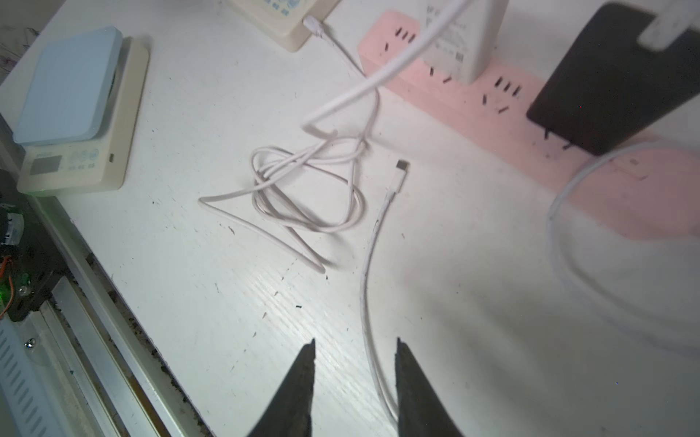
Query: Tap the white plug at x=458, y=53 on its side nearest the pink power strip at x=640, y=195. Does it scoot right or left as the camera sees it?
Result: left
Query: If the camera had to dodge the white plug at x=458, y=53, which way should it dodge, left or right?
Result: left
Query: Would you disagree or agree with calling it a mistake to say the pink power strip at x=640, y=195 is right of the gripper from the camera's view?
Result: disagree
